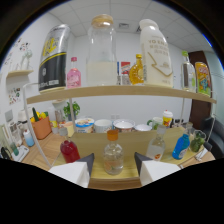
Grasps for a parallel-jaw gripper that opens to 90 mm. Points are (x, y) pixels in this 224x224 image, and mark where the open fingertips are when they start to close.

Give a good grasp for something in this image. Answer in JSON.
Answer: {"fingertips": [[99, 154], [125, 140]]}

